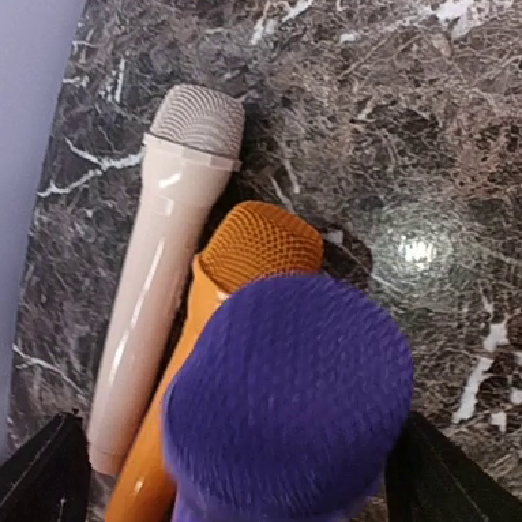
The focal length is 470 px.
the purple microphone located at x=289, y=400 distance (gripper tips) ... 0.8 inches
